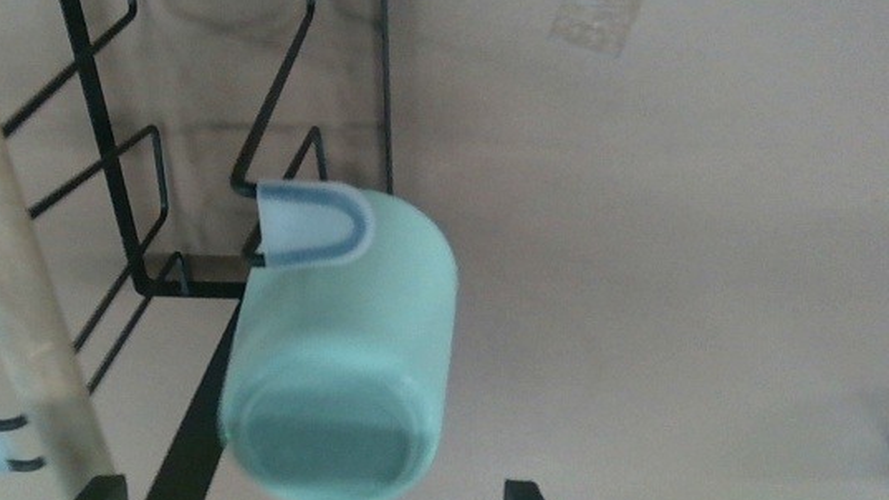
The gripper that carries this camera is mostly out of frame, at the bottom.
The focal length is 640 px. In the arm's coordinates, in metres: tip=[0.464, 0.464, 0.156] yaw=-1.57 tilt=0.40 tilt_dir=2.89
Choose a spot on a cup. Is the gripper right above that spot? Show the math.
Cup: pixel (331, 406)
Spot straight below the gripper: (329, 448)
Gap right in the image ≈ 0.002 m
Gap up in the image ≈ 0.015 m
Image right, in the arm's axes = (cos(yaw), sin(yaw)) = (cos(-1.57), sin(-1.57)) = (0.001, -1.000)
Image up, in the arm's axes = (-sin(yaw), cos(yaw)) = (1.000, 0.001)
Move = gap right × image right + gap up × image up = 0.002 × (0.001, -1.000) + 0.015 × (1.000, 0.001) = (0.015, -0.002) m
Goal = tip + move = (0.464, 0.464) + (0.015, -0.002) = (0.479, 0.462) m
Length of the move = √(0.015² + (-0.002)²) = 0.015 m
Lined up (within 0.02 m)? 0.015 < 0.02, so yes
